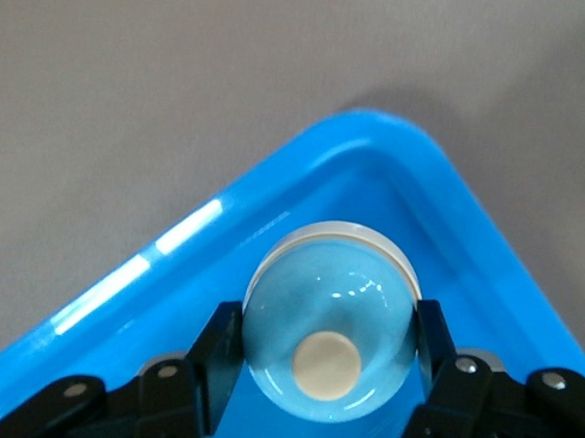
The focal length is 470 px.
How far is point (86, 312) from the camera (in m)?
0.183
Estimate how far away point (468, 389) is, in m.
0.104
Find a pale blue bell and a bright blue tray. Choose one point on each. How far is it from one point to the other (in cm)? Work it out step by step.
Pale blue bell: pixel (329, 324), depth ~ 13.5 cm
Bright blue tray: pixel (452, 193), depth ~ 17.6 cm
Difference in the image plane ~ 5.6 cm
Depth difference = 17.6 - 13.5 = 4.1 cm
Total distance = sqrt(difference in the image plane**2 + depth difference**2) = sqrt(5.6**2 + 4.1**2) = 6.9 cm
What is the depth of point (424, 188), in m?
0.177
